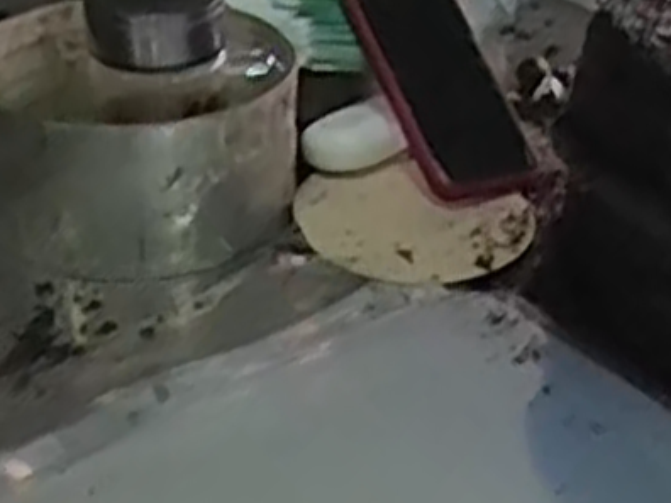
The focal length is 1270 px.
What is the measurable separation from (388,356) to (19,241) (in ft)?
0.808

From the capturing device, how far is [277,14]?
0.825m

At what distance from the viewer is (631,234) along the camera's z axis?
621mm

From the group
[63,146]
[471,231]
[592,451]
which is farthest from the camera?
[471,231]

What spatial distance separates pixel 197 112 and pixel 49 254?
11.7 cm

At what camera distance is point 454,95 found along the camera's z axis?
0.809 m

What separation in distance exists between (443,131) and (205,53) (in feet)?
0.552

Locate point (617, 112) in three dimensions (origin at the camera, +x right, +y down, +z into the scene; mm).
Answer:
(133, -65, 592)

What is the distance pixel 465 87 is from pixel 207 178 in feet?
0.649

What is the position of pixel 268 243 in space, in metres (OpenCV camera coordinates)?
(-0.040, -0.005, 0.759)

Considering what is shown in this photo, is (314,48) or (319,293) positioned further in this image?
(314,48)

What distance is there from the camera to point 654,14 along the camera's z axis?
63.2 centimetres

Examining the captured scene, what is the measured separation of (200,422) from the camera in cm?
60.9

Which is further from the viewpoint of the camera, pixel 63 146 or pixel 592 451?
pixel 63 146

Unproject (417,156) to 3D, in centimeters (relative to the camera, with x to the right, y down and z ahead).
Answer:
(5.1, -5.9, 78.9)

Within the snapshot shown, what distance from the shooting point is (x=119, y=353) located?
66.1cm

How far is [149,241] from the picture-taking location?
2.361ft

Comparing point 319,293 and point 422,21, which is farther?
point 422,21

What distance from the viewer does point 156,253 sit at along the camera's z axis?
0.725 metres

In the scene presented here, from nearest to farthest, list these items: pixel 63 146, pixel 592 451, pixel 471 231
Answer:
pixel 592 451 < pixel 63 146 < pixel 471 231

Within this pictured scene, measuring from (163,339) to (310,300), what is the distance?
0.084 metres

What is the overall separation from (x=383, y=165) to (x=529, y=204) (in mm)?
96

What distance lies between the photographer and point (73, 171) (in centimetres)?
69.1
